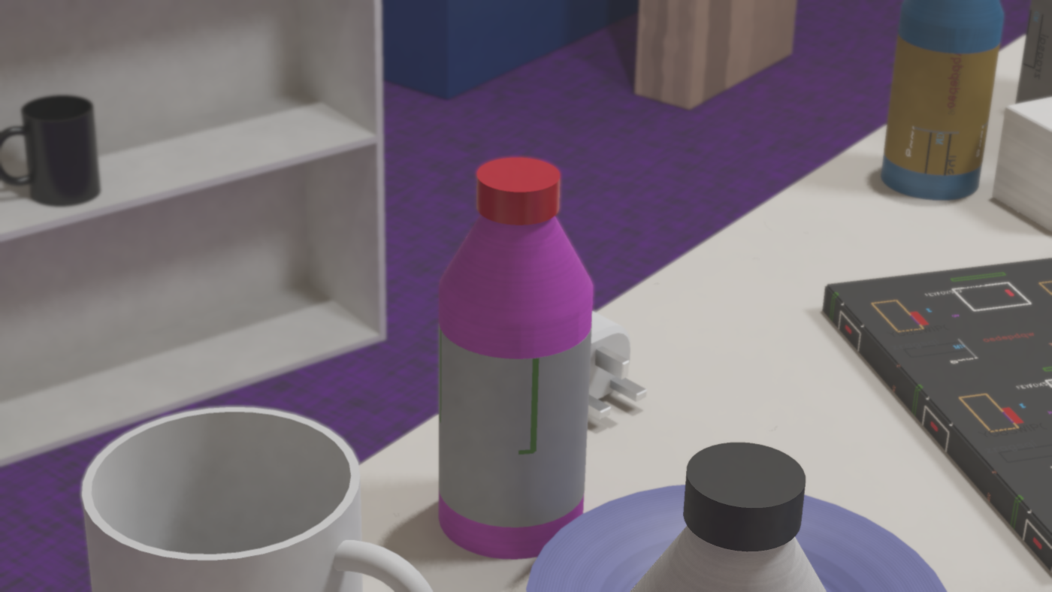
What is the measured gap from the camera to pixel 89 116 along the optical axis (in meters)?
1.90

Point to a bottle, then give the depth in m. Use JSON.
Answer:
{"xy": [513, 369], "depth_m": 0.683}

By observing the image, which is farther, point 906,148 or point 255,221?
point 255,221

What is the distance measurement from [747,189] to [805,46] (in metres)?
0.59

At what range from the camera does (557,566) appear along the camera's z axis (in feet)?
2.29

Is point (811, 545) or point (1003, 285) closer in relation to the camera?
point (811, 545)

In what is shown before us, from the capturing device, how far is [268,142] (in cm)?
207.5

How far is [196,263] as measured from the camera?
2215 mm

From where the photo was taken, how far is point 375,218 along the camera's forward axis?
7.052ft

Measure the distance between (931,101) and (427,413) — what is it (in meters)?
1.16

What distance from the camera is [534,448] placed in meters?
0.70

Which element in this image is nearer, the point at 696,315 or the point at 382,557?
the point at 382,557

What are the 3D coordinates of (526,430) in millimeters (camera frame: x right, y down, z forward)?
(0, 50, 696)

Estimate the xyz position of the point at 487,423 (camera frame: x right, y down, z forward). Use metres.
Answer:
(-0.014, 0.047, 0.696)

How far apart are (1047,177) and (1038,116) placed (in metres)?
0.03

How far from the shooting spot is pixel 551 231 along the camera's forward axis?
680 millimetres

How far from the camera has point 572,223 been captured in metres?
2.51

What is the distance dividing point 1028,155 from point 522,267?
1.365ft
